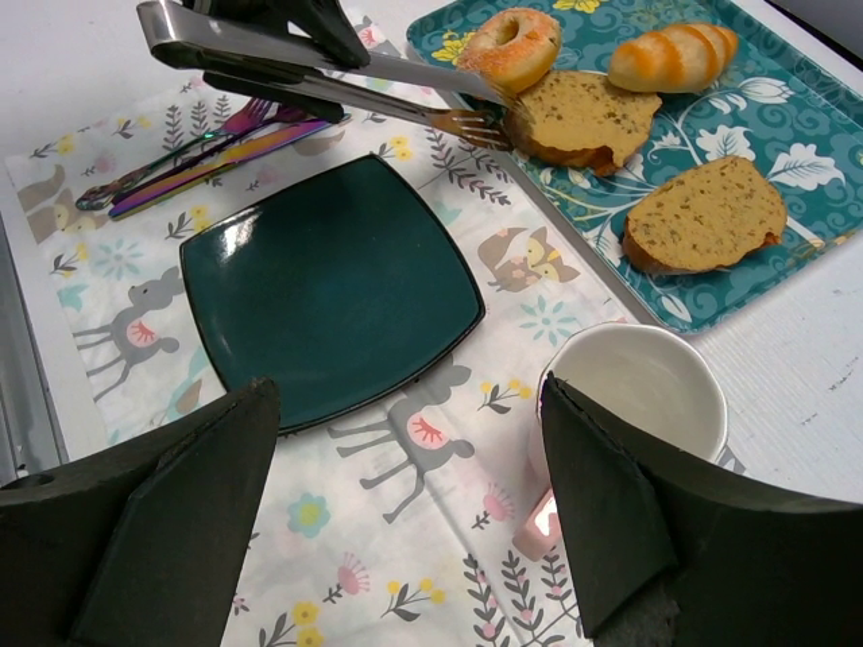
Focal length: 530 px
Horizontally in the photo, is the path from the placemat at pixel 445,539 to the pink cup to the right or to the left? right
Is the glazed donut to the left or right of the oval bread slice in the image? left
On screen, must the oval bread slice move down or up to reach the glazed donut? up
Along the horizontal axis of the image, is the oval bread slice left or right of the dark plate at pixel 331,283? right
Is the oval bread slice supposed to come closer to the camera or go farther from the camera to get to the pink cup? closer
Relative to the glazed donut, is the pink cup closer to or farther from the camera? closer
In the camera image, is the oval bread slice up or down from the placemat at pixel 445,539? up
